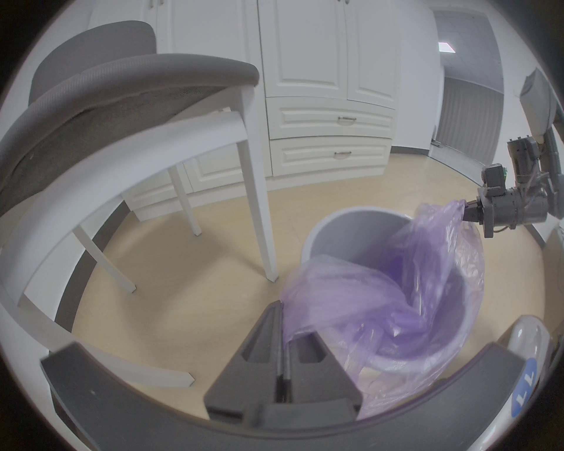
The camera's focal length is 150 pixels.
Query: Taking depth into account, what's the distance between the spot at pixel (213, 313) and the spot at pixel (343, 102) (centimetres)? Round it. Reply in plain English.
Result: Going straight from the spot at pixel (213, 313) to the spot at pixel (343, 102) covers 97 cm.
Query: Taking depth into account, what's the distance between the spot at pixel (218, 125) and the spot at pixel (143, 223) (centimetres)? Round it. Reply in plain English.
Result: Going straight from the spot at pixel (218, 125) to the spot at pixel (143, 223) covers 87 cm.
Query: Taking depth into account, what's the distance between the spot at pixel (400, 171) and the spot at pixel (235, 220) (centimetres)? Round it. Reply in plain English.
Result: Going straight from the spot at pixel (400, 171) to the spot at pixel (235, 220) covers 131 cm.
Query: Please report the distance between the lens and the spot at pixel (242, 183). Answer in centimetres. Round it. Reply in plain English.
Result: From the viewpoint of this photo, the spot at pixel (242, 183) is 74 cm away.
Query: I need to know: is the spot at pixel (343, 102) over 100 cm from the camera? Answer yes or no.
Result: No
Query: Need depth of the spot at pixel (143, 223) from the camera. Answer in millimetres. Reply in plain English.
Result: Measured from the camera, the spot at pixel (143, 223) is 654 mm away.
